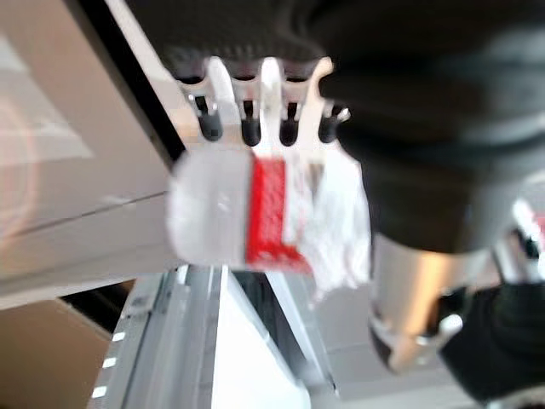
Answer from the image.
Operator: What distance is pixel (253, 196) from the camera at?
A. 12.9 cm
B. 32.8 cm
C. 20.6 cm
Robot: A. 12.9 cm
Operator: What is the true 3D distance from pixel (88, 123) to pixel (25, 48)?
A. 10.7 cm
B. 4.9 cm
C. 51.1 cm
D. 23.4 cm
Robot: B. 4.9 cm
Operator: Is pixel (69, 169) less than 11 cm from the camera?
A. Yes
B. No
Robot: B. No
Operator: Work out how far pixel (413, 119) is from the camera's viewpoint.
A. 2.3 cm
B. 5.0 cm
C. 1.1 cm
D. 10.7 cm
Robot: B. 5.0 cm
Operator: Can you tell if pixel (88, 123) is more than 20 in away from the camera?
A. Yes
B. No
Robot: B. No
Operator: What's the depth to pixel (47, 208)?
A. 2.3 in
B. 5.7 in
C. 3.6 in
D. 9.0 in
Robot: D. 9.0 in
